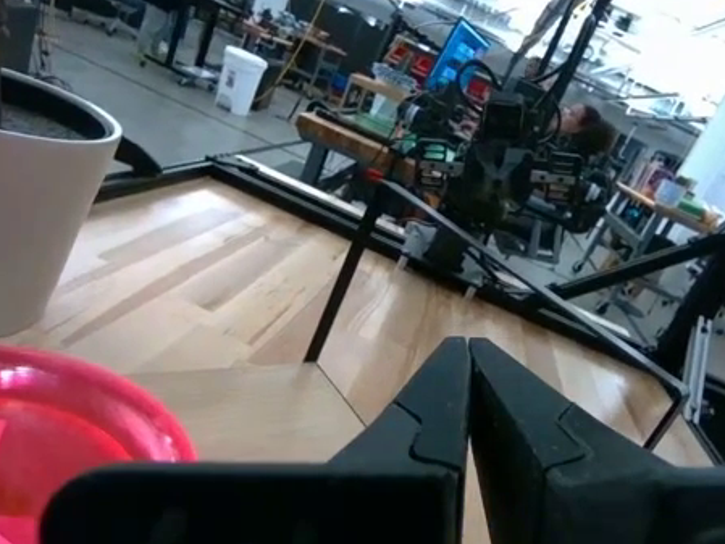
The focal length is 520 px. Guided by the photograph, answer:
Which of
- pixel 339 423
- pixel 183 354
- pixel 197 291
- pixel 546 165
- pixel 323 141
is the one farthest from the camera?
pixel 323 141

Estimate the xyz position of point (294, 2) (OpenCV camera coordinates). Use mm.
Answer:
(-629, -2564, 5050)

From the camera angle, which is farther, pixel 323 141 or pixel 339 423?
pixel 323 141

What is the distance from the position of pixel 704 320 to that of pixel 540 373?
298 millimetres

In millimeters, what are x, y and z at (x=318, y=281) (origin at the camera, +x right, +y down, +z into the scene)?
(-47, 11, 608)

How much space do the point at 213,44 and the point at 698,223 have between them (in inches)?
183.43

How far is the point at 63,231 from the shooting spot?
342 millimetres

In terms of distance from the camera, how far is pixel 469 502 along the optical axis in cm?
36.1

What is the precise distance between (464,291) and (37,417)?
596 mm

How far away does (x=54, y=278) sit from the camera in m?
0.37

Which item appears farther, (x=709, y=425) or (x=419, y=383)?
(x=709, y=425)

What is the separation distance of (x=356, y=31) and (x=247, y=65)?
105.2 cm

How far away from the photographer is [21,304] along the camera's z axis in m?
0.35

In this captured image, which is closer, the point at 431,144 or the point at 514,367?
the point at 514,367

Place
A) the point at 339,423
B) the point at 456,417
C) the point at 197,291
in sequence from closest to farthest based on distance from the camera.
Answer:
the point at 456,417 → the point at 339,423 → the point at 197,291

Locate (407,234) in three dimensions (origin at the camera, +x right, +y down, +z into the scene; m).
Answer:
(0.074, -0.059, 0.827)

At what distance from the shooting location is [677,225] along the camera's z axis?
3.75 metres

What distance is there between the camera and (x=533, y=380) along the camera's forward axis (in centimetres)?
8.0

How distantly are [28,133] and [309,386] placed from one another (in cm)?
23.1

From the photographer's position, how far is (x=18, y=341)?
0.36 meters

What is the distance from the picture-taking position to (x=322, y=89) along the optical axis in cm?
516.1

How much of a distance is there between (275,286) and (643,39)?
205.38 inches

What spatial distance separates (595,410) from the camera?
564 mm
